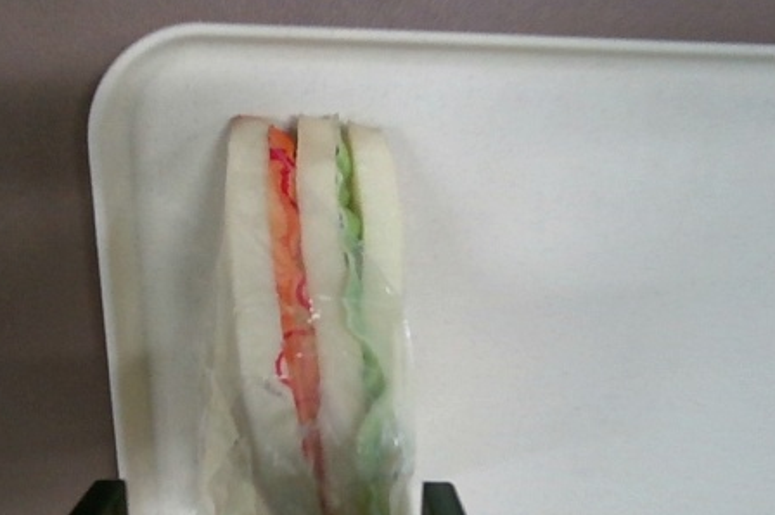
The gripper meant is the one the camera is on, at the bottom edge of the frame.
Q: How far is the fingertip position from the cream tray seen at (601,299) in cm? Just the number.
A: 15.2
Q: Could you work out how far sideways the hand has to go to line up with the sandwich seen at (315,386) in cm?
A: right: 0.9
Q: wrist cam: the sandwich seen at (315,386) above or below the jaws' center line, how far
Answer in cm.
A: up: 3.0
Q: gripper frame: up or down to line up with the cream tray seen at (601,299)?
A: up
